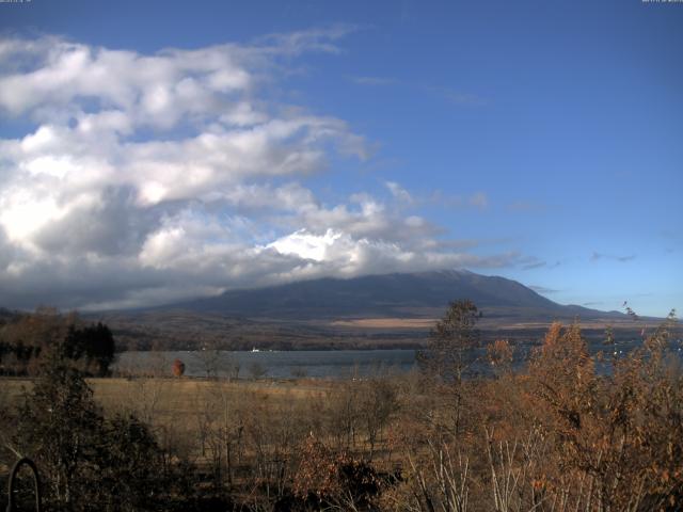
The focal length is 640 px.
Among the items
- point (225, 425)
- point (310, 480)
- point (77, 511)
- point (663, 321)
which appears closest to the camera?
point (663, 321)

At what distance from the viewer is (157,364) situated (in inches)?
2128

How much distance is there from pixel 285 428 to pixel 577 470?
2156 cm

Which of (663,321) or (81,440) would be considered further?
(81,440)

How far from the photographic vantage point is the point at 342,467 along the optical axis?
75.7 feet

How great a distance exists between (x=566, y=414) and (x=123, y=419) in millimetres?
11973

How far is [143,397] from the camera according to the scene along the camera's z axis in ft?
111

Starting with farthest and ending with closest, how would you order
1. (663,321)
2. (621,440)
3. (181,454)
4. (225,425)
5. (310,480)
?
(225,425) → (181,454) → (310,480) → (663,321) → (621,440)

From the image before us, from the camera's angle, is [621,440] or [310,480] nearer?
[621,440]

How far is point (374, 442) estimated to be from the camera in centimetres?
3650

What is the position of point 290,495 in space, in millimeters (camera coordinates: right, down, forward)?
(-2163, 10222, 27219)

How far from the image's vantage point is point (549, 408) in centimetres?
1116

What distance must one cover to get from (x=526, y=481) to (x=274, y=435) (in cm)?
1810

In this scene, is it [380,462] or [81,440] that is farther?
[380,462]

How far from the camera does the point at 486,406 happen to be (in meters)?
30.2

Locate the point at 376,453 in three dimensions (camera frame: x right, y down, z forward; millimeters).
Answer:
(1986, 11336, 36531)

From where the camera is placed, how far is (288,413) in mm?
32438

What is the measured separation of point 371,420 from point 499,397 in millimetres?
9884

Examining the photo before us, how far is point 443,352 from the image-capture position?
3403cm

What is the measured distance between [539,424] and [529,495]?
284cm

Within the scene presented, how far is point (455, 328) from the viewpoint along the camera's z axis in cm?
3400

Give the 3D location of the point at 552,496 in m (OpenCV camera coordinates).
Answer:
(3.30, 3.77, 9.99)

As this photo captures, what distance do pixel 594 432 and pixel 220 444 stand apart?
24.4 metres
